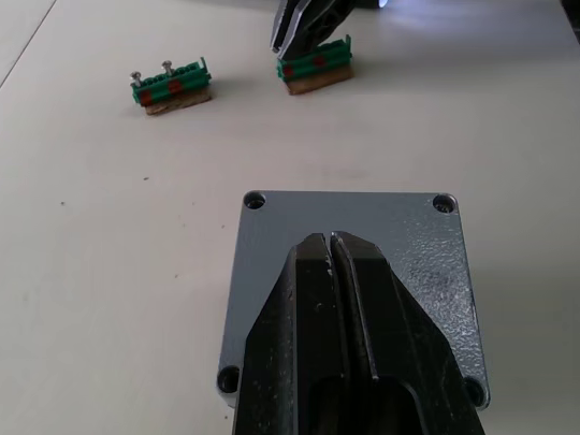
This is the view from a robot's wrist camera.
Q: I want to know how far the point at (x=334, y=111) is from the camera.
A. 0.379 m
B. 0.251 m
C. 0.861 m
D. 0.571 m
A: B
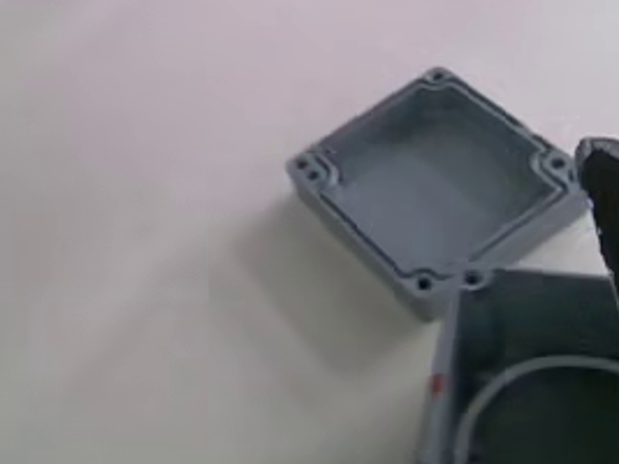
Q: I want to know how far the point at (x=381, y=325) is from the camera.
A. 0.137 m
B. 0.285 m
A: B
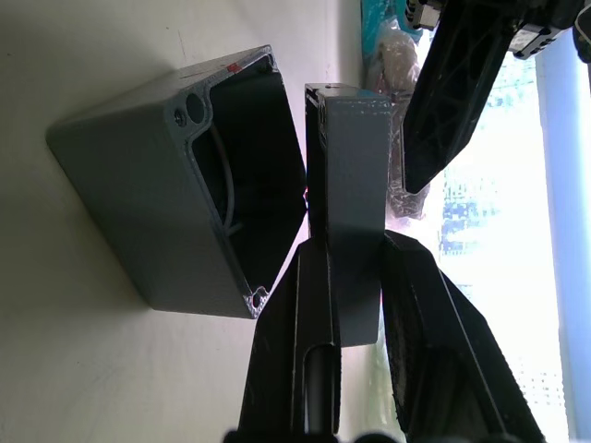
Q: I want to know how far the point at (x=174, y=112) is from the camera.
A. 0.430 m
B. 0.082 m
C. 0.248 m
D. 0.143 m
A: B
